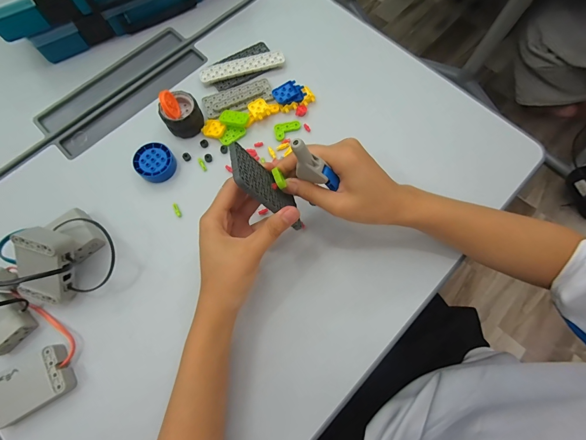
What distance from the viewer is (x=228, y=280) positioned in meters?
0.272

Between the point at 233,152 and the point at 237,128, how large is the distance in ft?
0.577

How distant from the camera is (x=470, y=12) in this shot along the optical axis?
1.300 m

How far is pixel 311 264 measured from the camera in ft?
1.186

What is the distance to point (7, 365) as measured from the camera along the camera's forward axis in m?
0.316

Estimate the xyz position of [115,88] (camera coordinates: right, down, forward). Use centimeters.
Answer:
(-26.8, -19.9, 45.2)

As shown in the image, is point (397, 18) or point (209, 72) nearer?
point (209, 72)

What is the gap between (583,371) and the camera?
0.831 ft

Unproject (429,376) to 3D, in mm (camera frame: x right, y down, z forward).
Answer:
(189, 215, 412)

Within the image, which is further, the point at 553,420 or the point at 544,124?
the point at 544,124

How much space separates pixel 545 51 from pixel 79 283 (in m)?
1.227

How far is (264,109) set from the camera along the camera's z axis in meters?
0.413

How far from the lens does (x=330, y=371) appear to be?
341mm

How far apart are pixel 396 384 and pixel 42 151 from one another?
63.0 centimetres

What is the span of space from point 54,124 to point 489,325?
1.201m

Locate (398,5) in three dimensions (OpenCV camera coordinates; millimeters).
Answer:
(465, -949, 1323)

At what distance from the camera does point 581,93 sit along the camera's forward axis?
0.974m

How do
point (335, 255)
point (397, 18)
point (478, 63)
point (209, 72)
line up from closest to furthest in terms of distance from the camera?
point (335, 255) < point (209, 72) < point (478, 63) < point (397, 18)

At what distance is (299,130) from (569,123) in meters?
1.205

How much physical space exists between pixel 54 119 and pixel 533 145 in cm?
67.5

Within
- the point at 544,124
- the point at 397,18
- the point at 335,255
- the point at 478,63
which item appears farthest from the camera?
the point at 397,18

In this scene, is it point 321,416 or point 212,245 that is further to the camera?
point 321,416

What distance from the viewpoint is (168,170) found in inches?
15.20
